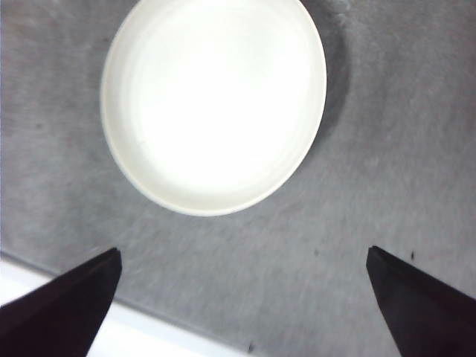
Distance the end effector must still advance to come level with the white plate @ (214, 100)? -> Looks like 8.2in.
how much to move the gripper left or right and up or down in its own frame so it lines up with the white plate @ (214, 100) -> Shift 1.1in to the left and 1.0in up.
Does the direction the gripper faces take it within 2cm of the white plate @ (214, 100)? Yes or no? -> no
